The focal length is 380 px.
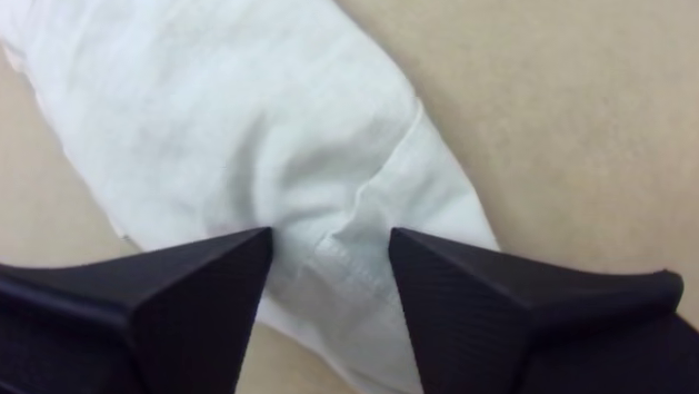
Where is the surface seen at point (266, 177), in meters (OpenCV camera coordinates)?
(-0.025, -0.006, 0.115)

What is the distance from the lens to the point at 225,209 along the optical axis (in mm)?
120

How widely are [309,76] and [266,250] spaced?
5.5 centimetres

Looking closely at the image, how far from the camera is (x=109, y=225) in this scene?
0.462ft

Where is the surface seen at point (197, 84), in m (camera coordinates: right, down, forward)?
(-0.051, -0.037, 0.117)

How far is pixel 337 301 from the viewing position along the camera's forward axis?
11.1 cm

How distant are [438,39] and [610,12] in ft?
0.288

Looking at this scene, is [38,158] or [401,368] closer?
[401,368]

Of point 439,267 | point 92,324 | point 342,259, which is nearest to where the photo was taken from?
point 92,324

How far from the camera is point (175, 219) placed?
0.124 meters

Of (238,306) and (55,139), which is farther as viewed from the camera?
(55,139)

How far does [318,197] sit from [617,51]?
14.0 cm

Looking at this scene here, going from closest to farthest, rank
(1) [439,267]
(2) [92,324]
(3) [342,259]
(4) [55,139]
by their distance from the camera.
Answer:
(2) [92,324], (1) [439,267], (3) [342,259], (4) [55,139]

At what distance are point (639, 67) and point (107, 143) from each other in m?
0.226

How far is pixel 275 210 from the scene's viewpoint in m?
0.116

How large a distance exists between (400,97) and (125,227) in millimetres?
113

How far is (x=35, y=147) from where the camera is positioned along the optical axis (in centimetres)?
14.7

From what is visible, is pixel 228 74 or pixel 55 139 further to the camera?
pixel 55 139

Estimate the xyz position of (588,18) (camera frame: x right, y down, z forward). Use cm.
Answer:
(10.5, -7.2, 12.8)

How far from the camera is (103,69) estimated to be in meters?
0.122

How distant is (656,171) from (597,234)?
42 mm

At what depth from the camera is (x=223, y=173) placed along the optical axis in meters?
0.117

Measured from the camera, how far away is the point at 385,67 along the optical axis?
0.113 metres
